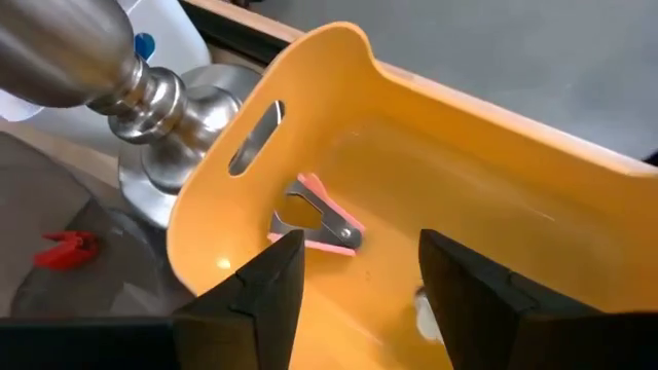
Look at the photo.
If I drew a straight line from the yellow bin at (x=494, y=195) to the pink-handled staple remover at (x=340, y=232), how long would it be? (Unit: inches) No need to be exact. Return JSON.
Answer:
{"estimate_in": 4}
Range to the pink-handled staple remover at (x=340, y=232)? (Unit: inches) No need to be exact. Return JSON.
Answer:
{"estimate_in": 8}
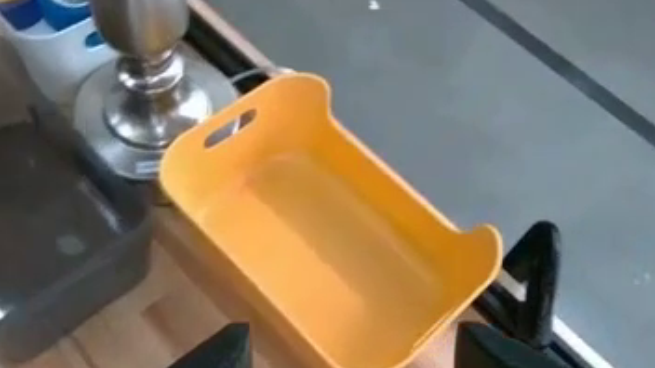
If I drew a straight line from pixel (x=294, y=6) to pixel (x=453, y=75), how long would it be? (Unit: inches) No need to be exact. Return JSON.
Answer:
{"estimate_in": 21}
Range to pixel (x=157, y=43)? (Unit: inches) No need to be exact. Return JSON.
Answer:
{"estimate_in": 15}
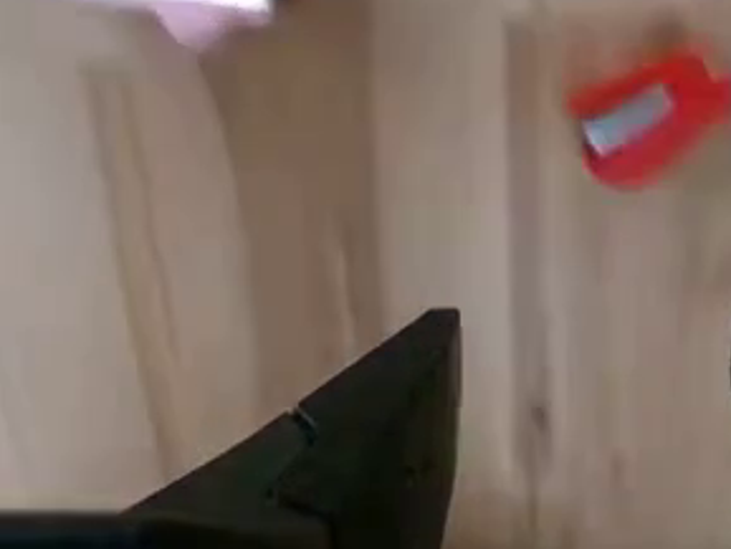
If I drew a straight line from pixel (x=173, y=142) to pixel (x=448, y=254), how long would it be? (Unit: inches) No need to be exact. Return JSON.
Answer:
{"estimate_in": 3}
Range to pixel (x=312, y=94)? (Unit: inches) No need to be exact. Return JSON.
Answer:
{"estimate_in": 8}
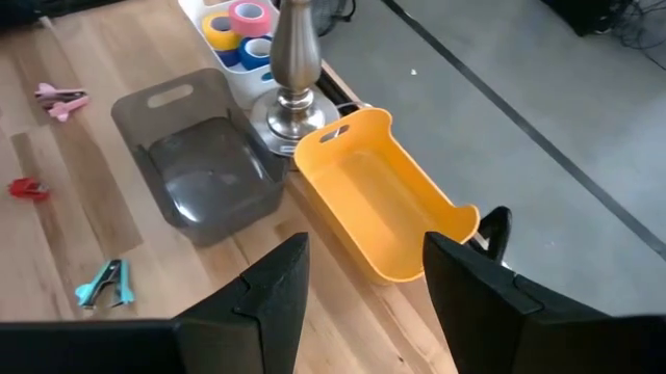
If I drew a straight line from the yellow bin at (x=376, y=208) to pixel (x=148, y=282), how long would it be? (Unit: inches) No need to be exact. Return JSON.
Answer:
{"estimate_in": 11}
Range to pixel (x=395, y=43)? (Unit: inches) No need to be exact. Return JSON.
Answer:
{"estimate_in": 78}
